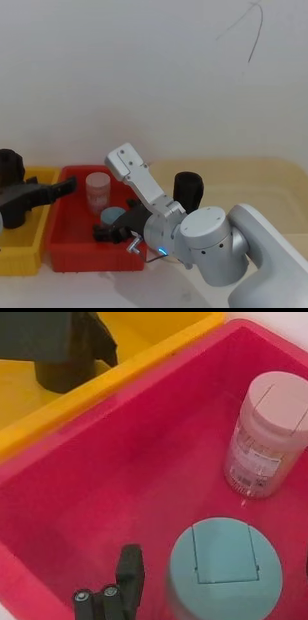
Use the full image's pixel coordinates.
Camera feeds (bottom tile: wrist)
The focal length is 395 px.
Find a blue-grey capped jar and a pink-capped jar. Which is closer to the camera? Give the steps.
Blue-grey capped jar: pixel (222, 574), depth ≈ 16.3 cm
Pink-capped jar: pixel (274, 433), depth ≈ 22.7 cm
Comparison: 16.3 < 22.7
Answer: blue-grey capped jar
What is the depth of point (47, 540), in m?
0.240
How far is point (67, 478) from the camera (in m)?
0.227
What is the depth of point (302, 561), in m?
0.266
